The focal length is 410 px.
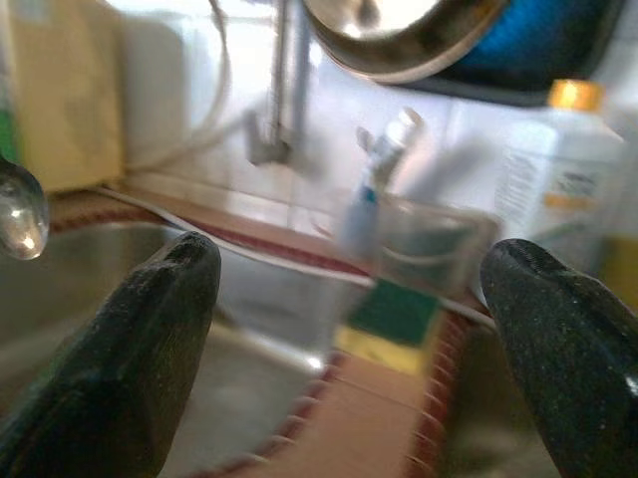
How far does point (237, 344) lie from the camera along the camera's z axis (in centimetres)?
54.9

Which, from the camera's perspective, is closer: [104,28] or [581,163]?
[581,163]

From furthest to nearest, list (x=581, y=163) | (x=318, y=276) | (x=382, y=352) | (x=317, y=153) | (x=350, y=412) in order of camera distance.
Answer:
(x=317, y=153)
(x=318, y=276)
(x=581, y=163)
(x=382, y=352)
(x=350, y=412)

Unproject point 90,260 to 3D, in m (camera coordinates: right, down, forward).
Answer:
(-0.307, 0.036, 0.532)

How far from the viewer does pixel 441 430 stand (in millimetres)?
264

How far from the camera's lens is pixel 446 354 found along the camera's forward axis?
1.109 ft

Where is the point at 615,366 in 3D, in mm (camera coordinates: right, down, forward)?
(43, 20, 58)

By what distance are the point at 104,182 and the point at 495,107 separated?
22.24 inches

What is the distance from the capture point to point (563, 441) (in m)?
0.070

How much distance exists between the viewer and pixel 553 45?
370 millimetres

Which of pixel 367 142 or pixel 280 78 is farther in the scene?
pixel 280 78

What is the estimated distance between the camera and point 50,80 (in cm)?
50.9

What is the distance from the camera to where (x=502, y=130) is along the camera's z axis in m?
0.445

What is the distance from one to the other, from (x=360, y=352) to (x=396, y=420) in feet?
0.219

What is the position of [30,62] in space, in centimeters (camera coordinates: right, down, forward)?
(-35.2, -20.9, 48.5)

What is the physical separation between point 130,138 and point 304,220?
336mm

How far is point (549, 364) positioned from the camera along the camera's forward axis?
7.3 centimetres

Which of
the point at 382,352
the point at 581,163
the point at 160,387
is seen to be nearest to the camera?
the point at 160,387

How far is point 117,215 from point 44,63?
0.679 ft

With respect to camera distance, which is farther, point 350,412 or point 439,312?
point 439,312

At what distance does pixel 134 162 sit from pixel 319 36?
1.279 ft

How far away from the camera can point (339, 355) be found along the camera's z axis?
316 mm

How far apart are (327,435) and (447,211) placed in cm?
27.6
